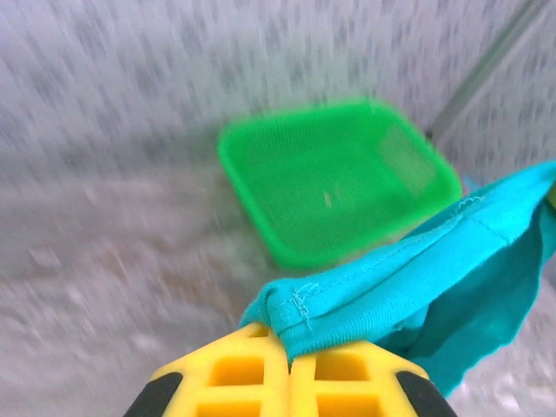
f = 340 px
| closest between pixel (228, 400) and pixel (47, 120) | Pixel (228, 400) |
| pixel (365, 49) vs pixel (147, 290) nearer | Pixel (147, 290) |
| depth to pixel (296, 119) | 0.59 meters |
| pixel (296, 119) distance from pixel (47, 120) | 0.36 meters |
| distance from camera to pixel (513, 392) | 0.49 meters |
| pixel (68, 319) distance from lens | 0.41 meters |
